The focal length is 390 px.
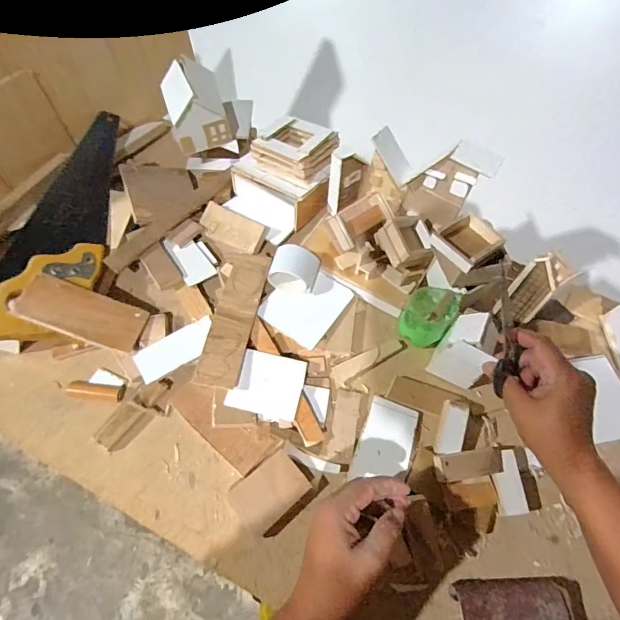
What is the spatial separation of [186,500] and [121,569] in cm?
86.0

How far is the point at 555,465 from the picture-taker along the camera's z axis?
34.6 centimetres

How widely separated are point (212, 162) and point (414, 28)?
601 mm

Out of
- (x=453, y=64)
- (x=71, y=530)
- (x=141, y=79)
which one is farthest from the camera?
(x=71, y=530)

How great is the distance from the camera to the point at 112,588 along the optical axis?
1.02 meters

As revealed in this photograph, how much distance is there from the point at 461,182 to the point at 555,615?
452mm

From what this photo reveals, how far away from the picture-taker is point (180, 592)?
1022 millimetres

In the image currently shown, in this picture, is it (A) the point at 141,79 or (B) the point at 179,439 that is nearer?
(B) the point at 179,439

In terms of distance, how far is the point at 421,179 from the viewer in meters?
0.51

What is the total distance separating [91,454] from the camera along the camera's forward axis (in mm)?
433

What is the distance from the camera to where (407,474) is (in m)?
0.43

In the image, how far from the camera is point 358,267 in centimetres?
53.0

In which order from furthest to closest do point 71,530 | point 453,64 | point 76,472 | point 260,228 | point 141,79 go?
1. point 71,530
2. point 453,64
3. point 141,79
4. point 260,228
5. point 76,472

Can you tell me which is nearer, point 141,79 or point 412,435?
point 412,435

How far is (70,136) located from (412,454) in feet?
2.19

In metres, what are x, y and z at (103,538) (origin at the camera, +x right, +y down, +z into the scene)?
(-0.553, 0.613, 1.058)

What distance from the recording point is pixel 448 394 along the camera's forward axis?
0.48 m

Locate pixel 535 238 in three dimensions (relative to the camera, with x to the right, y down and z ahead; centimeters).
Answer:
(50.1, -15.9, 87.6)

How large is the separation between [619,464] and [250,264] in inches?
20.16

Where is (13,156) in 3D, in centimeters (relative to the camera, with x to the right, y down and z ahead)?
(-41.8, -21.7, 55.8)

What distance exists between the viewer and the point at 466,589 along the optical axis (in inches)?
14.76

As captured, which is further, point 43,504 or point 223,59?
point 43,504

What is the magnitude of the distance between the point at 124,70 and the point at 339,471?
0.66 m
